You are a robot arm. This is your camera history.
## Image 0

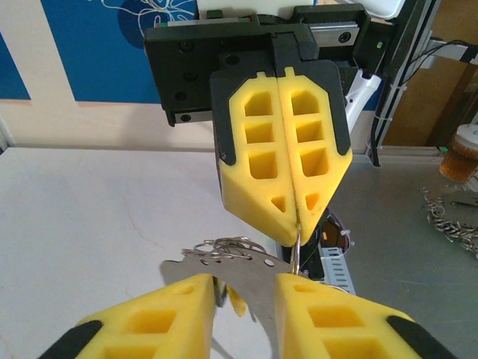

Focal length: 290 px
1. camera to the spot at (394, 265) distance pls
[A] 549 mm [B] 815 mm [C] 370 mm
A
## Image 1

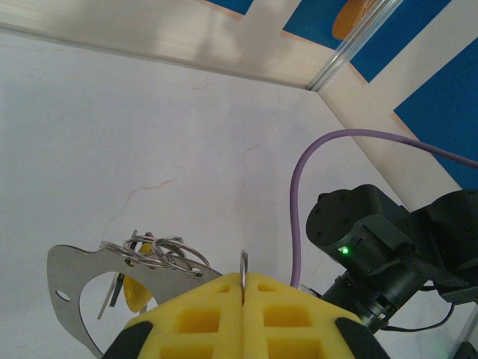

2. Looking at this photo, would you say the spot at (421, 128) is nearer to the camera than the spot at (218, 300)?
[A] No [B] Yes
A
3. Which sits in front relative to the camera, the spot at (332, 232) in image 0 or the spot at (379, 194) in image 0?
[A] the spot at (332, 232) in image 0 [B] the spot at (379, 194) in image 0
A
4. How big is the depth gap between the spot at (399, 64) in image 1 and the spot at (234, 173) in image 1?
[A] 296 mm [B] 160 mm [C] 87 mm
A
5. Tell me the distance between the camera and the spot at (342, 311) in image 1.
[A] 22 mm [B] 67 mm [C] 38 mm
B
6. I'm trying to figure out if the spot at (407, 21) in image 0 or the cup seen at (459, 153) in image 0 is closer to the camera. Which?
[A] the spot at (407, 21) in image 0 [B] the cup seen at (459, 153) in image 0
A
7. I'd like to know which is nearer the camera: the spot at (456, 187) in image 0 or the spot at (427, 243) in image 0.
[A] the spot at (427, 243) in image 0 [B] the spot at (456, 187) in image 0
A
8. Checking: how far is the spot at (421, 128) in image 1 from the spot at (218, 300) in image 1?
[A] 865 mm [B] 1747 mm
A
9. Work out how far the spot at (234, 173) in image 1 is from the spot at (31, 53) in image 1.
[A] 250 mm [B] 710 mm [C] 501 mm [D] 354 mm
D
